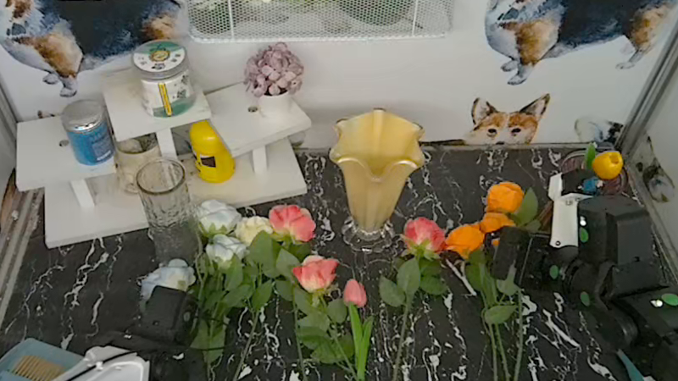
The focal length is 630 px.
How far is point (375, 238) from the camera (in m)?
1.081
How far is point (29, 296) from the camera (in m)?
1.038
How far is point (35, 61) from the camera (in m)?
1.111
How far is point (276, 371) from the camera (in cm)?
95.0
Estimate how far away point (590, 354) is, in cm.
96.4
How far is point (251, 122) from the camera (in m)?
1.082
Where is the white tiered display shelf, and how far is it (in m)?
(225, 148), 1.055 m
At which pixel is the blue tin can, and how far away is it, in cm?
(89, 127), 94.7 cm
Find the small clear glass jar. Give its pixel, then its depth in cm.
(133, 152), 111.5 cm
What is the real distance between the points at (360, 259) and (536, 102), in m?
0.476
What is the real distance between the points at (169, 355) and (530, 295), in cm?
61.8
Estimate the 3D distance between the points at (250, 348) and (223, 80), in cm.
48.8
